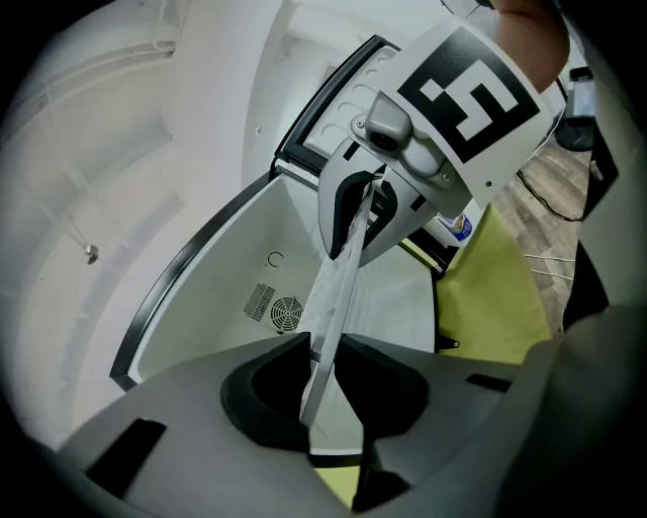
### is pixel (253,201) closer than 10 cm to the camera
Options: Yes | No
No

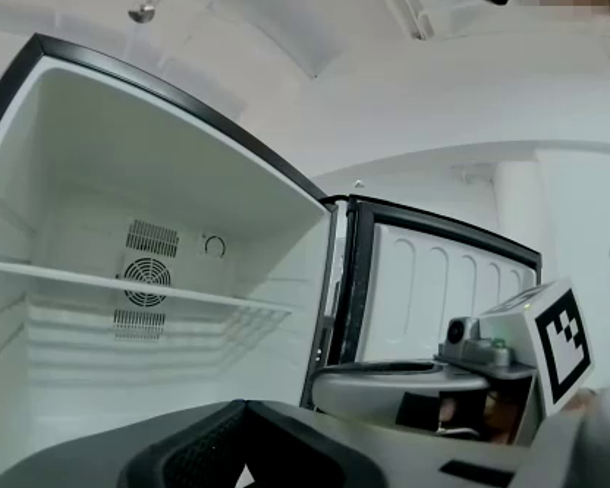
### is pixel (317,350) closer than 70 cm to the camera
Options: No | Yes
Yes

